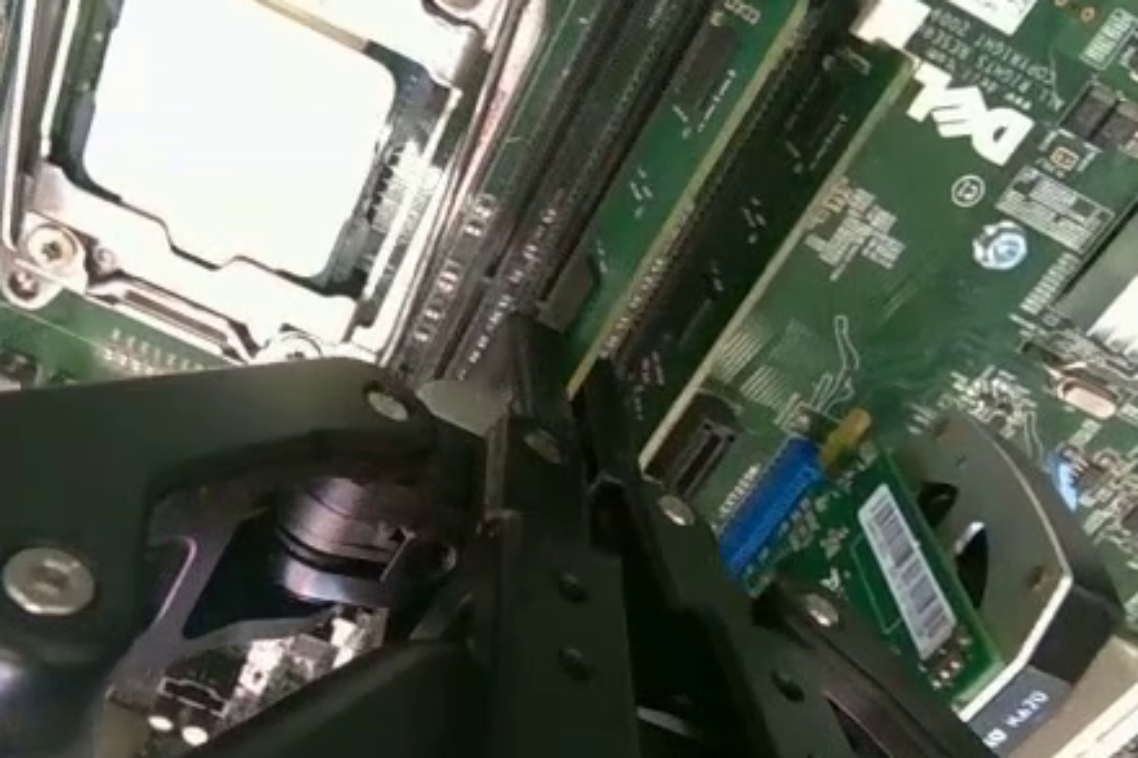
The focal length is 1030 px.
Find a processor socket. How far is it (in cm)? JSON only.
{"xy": [288, 47], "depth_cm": 15.5}
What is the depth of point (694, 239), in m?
0.169
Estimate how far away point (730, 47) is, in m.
0.148
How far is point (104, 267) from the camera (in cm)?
17.9
